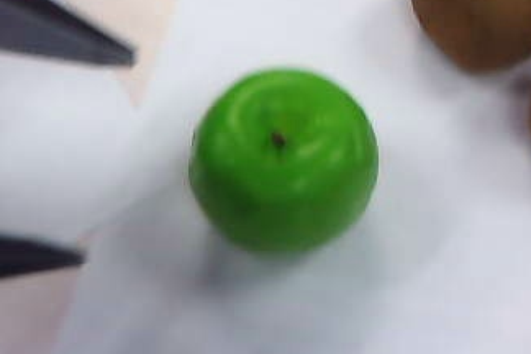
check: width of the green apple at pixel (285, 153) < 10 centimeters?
yes

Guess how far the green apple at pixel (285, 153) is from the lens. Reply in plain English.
Along the camera's viewing axis, the green apple at pixel (285, 153) is 29.1 centimeters out.

